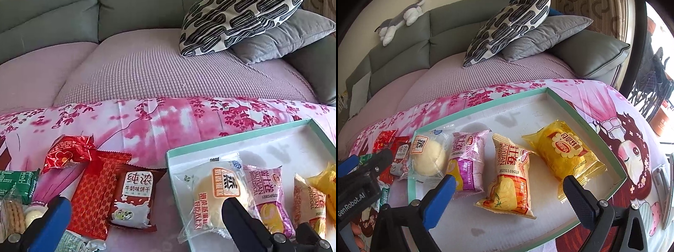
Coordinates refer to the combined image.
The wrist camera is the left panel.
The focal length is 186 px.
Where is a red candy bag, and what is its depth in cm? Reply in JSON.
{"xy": [67, 151], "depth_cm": 22.0}
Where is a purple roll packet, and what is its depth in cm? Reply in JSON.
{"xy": [266, 198], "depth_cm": 15.1}
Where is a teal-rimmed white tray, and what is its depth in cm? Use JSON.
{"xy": [237, 142], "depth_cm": 22.7}
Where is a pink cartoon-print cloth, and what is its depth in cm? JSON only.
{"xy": [146, 120], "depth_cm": 29.2}
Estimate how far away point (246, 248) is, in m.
0.073
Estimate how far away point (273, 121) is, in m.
0.265
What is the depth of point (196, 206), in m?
0.145
